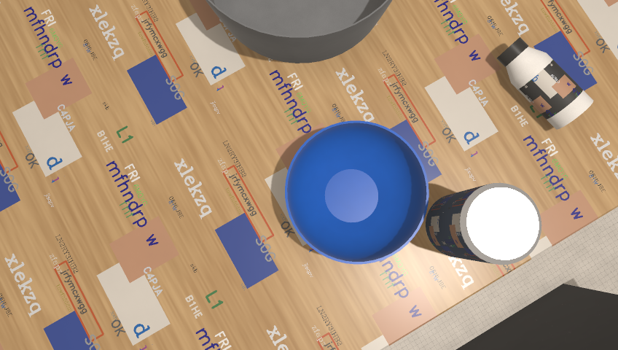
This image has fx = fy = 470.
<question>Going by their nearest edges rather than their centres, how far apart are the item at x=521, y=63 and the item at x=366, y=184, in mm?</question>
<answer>141 millimeters</answer>
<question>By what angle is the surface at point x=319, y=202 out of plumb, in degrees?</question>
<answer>58°</answer>
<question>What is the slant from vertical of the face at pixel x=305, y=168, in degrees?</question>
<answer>39°</answer>
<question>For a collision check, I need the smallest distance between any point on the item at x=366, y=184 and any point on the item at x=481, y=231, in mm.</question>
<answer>13 millimeters</answer>
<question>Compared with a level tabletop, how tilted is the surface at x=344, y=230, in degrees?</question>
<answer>32°</answer>
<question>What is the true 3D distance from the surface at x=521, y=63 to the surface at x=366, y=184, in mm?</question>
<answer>200 millimeters</answer>
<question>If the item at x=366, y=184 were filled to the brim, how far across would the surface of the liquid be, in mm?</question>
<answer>131 millimeters</answer>
